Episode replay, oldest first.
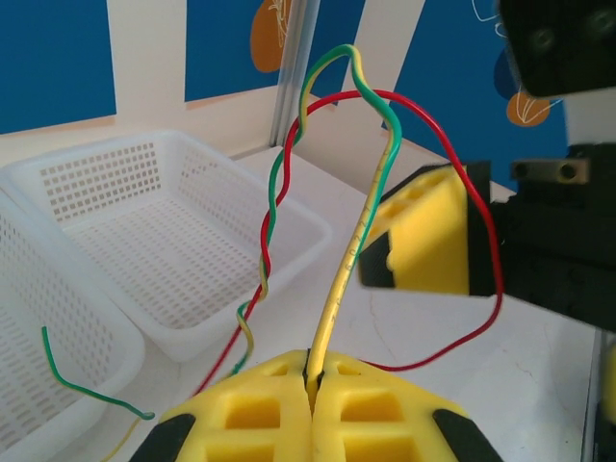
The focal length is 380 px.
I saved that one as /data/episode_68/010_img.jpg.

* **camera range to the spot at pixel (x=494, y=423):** 43.6 cm.
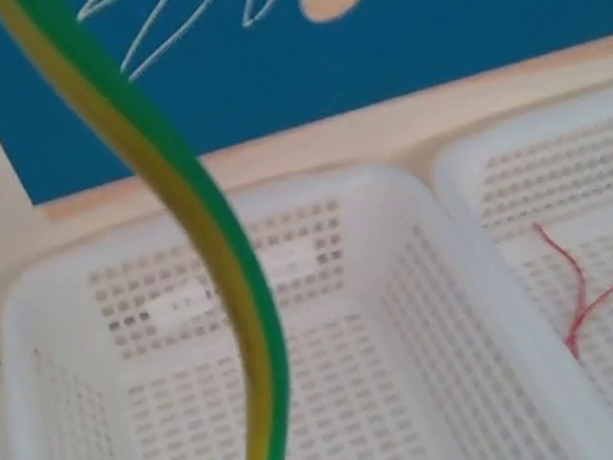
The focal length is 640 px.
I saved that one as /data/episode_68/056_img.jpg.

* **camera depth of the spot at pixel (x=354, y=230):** 43.0 cm.
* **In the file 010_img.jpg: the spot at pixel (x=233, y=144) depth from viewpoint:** 81.1 cm.
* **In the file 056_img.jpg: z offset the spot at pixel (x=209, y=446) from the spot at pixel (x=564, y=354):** 6.7 cm.
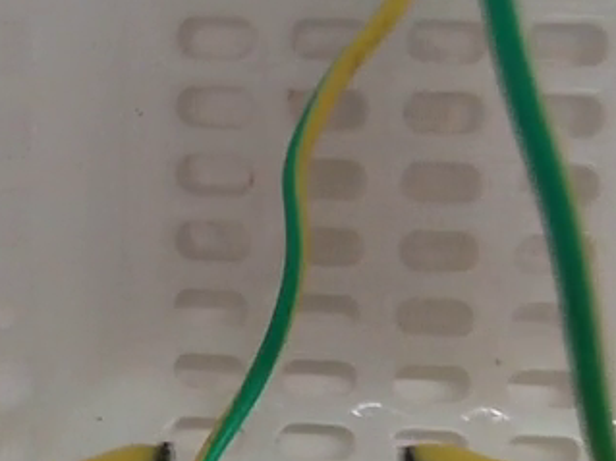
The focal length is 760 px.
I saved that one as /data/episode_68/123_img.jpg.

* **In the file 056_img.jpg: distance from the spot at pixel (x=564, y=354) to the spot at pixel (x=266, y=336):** 31.1 cm.
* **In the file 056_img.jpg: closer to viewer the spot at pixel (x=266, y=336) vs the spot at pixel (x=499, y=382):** The spot at pixel (x=266, y=336).
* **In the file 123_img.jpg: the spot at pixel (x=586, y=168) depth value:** 10.1 cm.
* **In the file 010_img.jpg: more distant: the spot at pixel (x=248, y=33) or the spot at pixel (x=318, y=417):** The spot at pixel (x=248, y=33).
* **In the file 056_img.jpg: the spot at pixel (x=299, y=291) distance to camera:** 44.6 cm.
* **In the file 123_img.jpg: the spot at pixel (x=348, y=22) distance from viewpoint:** 9.9 cm.
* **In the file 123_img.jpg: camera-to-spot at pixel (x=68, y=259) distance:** 10.1 cm.
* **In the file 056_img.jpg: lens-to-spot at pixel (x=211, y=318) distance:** 43.1 cm.
